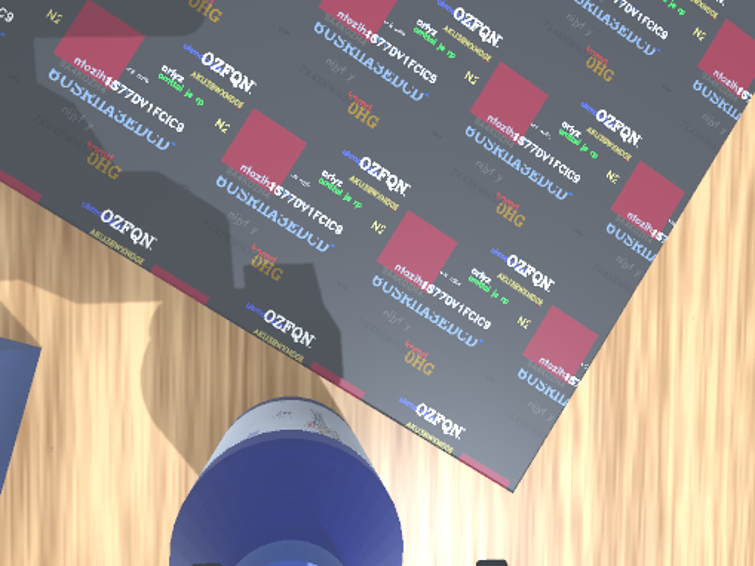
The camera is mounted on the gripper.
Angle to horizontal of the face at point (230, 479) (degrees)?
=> 59
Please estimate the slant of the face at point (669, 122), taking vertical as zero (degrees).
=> 90
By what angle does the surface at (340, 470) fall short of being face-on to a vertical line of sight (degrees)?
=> 59
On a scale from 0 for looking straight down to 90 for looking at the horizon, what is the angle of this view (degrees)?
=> 8
